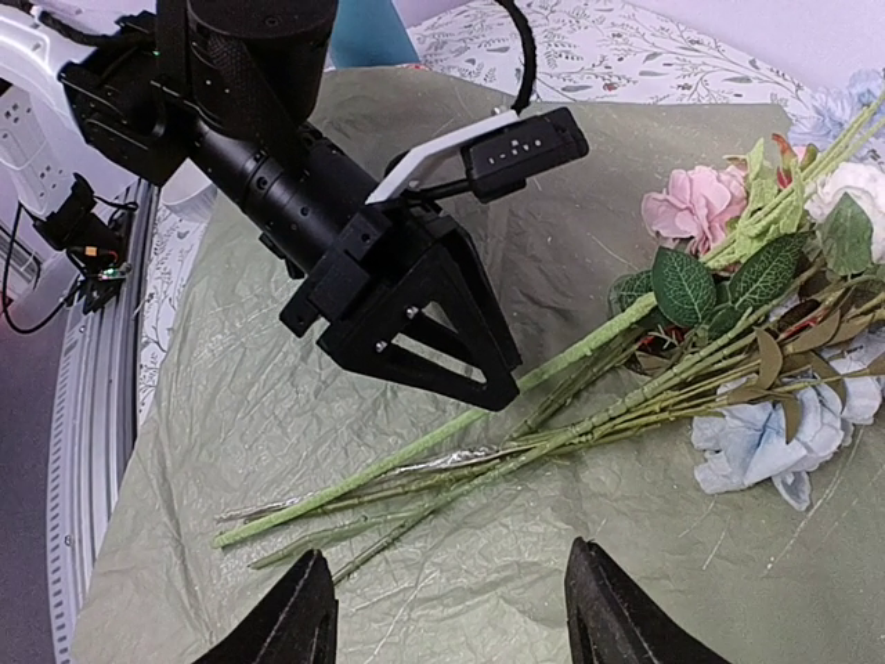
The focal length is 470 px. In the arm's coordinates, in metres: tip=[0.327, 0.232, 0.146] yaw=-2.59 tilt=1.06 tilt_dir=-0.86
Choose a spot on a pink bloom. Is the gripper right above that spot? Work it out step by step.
Pink bloom: pixel (701, 199)
Spot straight below the gripper: (527, 590)
Offset right in the picture: about 0.120 m
Offset up in the picture: about 0.169 m
Picture right, in the arm's axes = (cos(yaw), sin(yaw)) = (cos(-2.59), sin(-2.59)) = (-0.852, -0.524)
Picture up, in the arm's axes = (-sin(yaw), cos(yaw)) = (0.524, -0.852)
Move = offset right * picture right + offset up * picture up = 0.120 * (-0.852, -0.524) + 0.169 * (0.524, -0.852) = (-0.014, -0.207) m
Goal = tip + move = (0.327, 0.232) + (-0.014, -0.207) = (0.313, 0.025) m
Length of the move = sqrt((-0.014)^2 + (-0.207)^2) = 0.207 m
Lined up (within 0.02 m)? 0.207 >= 0.02, so no
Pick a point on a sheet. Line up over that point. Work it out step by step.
Sheet: pixel (256, 421)
Spot straight below the gripper: (527, 590)
Offset right in the picture: about -0.173 m
Offset up in the picture: about 0.110 m
Picture right, in the arm's axes = (cos(yaw), sin(yaw)) = (cos(-2.59), sin(-2.59)) = (-0.852, -0.524)
Picture up, in the arm's axes = (-sin(yaw), cos(yaw)) = (0.524, -0.852)
Move = offset right * picture right + offset up * picture up = -0.173 * (-0.852, -0.524) + 0.110 * (0.524, -0.852) = (0.205, -0.003) m
Goal = tip + move = (0.327, 0.232) + (0.205, -0.003) = (0.532, 0.229) m
Length of the move = sqrt(0.205^2 + (-0.003)^2) = 0.205 m
Lined up already (within 0.02 m)? 0.205 >= 0.02, so no
